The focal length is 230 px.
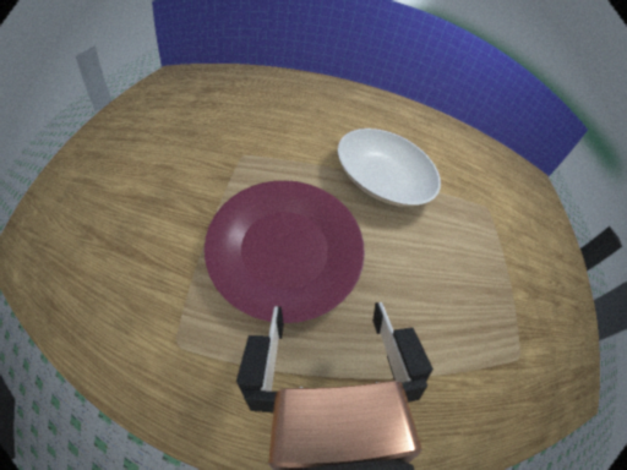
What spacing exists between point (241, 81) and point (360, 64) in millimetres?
291

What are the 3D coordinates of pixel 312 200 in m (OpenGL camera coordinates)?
(-0.001, 0.039, -0.257)

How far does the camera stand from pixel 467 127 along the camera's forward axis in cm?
49.1

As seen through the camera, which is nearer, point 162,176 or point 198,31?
point 162,176

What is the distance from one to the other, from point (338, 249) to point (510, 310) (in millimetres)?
258

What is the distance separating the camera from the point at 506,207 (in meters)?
0.341

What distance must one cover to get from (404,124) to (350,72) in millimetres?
218

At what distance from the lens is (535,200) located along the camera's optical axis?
38.9 centimetres

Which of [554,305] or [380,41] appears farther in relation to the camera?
[380,41]

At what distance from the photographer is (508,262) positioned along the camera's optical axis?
0.895ft

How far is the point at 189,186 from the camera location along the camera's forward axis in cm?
26.6

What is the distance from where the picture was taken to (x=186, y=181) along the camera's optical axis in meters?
0.269

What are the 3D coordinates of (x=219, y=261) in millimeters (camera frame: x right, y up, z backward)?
(-87, -24, -204)

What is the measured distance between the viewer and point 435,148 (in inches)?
15.34

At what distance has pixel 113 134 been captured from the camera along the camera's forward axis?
1.028ft

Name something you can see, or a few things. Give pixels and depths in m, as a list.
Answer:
- plate (284, 251): 0.230 m
- bowl (388, 167): 0.321 m

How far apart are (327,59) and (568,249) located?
2.542ft

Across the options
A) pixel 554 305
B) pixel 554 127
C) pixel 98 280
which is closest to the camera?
pixel 98 280
